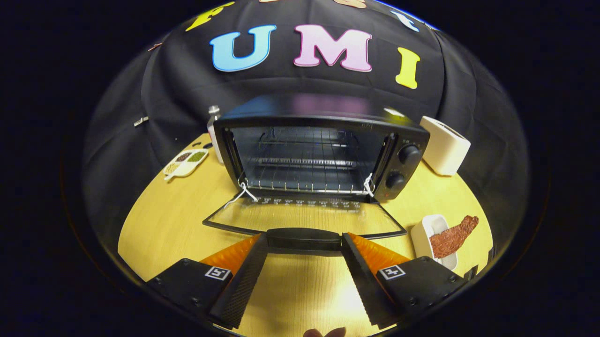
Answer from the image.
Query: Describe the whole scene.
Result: A gripper with orange and black fingers reaches toward a black countertop oven on a light wooden table. A few white containers sit around the oven, one with a reddish-brown item beside or in it. Behind it all hangs dark cloth with colorful letters on it.
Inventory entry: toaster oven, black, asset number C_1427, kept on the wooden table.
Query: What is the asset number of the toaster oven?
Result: The toaster oven's asset number is C_1427.
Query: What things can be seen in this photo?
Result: There is a black oven with knobs, a wooden table, a white divided dish, other white containers, a reddish-brown item, colorful letters, dark cloth and a two-fingered gripper.
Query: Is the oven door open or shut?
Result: The oven door is open, folded down toward the gripper.
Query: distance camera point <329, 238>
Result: 13.6 centimeters
